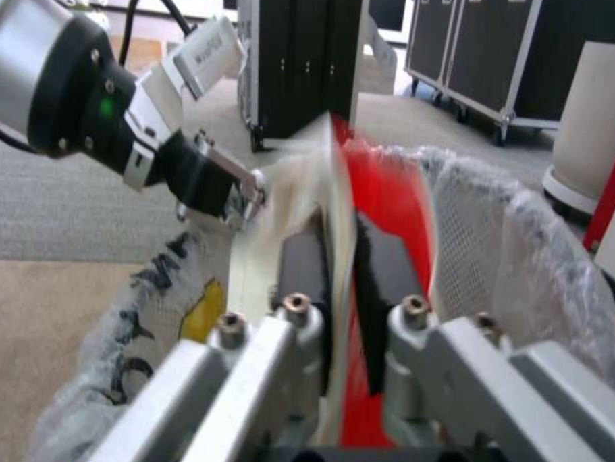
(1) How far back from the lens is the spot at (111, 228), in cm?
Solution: Around 84.6 cm.
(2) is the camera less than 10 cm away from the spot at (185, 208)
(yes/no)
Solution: No.
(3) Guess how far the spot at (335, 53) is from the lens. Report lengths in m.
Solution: Around 1.286 m.
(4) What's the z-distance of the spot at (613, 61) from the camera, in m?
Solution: Around 1.123 m.
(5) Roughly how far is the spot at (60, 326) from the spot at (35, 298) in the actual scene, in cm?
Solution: Around 9.8 cm.
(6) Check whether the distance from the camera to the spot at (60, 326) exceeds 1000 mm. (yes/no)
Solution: No.
